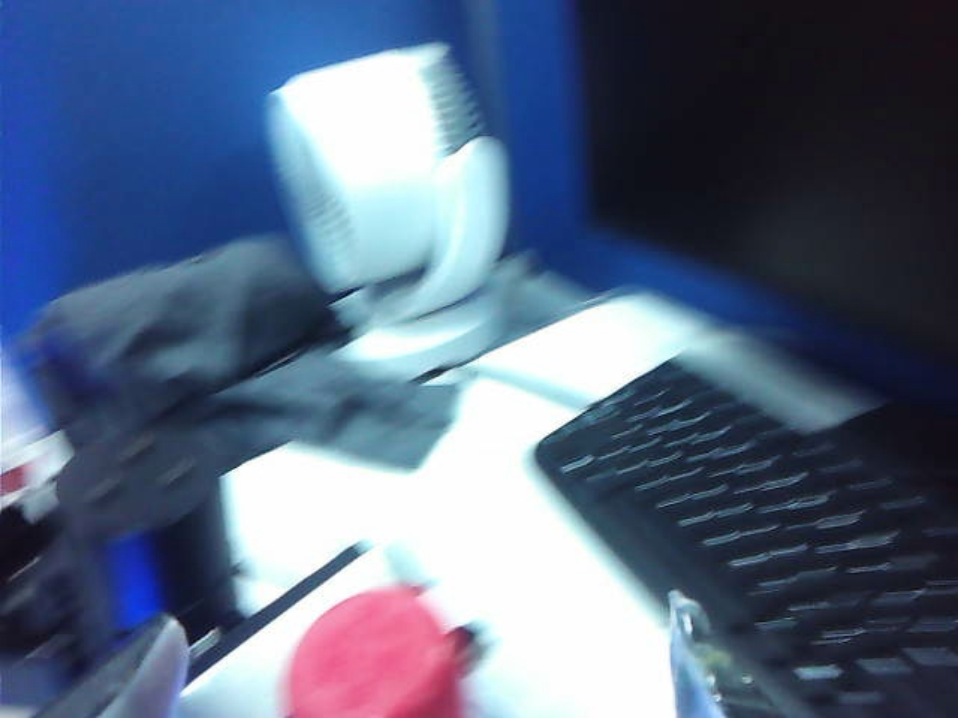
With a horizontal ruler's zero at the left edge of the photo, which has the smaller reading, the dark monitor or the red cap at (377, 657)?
the red cap
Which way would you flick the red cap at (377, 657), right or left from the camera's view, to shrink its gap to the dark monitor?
right
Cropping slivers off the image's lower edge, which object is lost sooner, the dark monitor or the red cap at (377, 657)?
the red cap
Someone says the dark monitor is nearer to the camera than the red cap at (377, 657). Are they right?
no
